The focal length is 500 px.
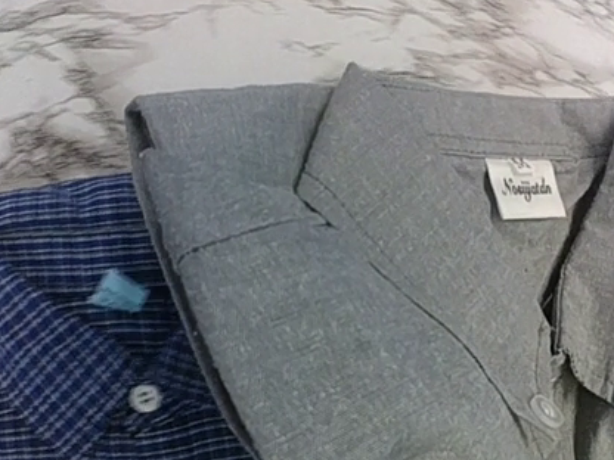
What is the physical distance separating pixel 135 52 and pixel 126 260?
0.14 meters

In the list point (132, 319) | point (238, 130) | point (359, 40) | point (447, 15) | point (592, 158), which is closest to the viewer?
point (238, 130)

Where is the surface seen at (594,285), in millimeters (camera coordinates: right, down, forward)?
(105, 19, 161)

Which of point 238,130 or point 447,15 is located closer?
point 238,130

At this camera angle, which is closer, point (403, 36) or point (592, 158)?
point (592, 158)

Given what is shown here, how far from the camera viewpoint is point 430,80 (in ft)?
1.04

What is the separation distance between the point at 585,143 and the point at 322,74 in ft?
0.55

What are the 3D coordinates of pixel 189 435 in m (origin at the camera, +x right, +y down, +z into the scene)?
(-0.051, 0.086, 0.194)

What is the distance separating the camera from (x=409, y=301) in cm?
13.4

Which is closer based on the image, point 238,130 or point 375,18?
point 238,130

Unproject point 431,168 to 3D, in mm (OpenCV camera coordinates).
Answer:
(38, -19, 150)

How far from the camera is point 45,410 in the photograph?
0.575 feet

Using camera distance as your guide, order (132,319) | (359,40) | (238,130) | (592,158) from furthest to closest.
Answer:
1. (359,40)
2. (132,319)
3. (592,158)
4. (238,130)

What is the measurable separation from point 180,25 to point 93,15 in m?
0.06

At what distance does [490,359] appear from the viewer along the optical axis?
0.14 m

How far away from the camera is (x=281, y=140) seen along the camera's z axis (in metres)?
0.15

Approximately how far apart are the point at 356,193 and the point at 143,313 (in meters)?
0.11

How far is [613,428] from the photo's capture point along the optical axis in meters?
0.15

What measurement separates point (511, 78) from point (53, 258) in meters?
0.32

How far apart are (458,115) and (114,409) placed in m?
0.17

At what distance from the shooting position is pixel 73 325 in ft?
0.62

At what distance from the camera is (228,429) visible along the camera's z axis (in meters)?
0.20

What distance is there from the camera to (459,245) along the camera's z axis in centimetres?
14.4
